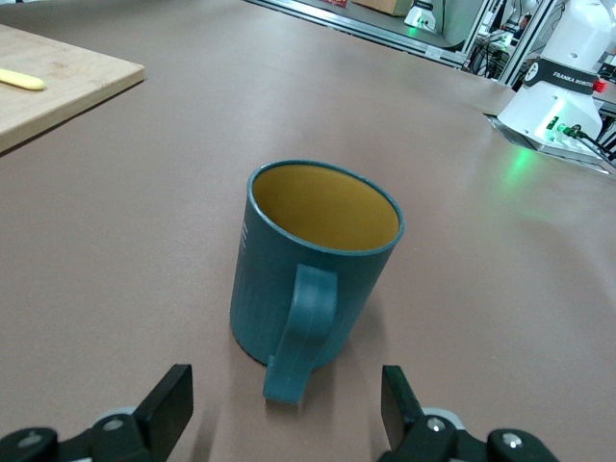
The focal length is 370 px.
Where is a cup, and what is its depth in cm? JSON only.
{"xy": [321, 228], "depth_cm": 23.0}
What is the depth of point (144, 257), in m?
0.249
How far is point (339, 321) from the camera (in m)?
0.181
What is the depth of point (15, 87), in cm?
35.7
